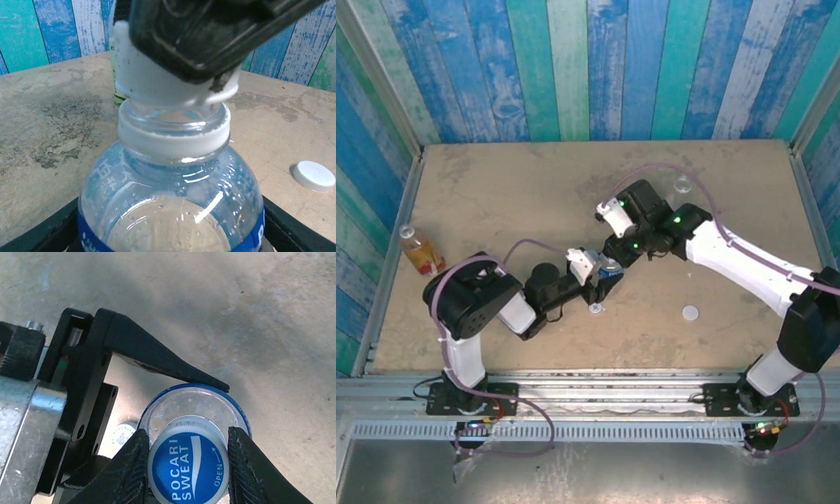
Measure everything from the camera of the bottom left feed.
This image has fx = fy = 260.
### the blue cap @ 189,474 less than 0.9 in from the end effector fingertips
True or false?
true

